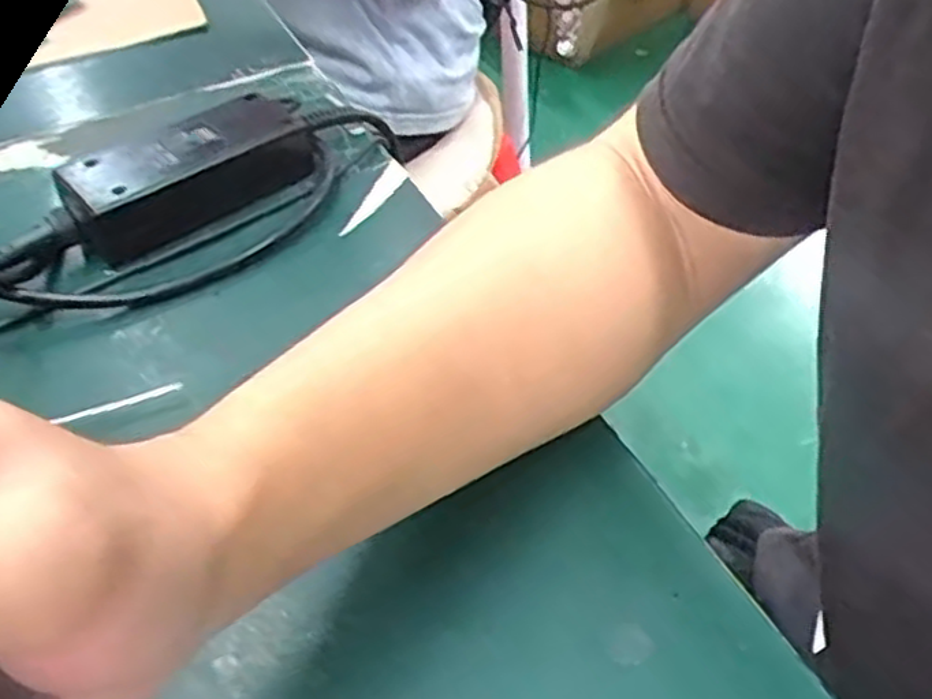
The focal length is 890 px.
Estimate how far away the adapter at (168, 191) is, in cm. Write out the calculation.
Endpoints: (77, 229), (307, 134)
True span ≈ 12.4 cm
Apparent span = sqrt((307 - 77)^2 + (229 - 134)^2) = 249 px
Distance = focal length * true span / apparent span = 890 * 12.4 / 249 = 44.3 cm
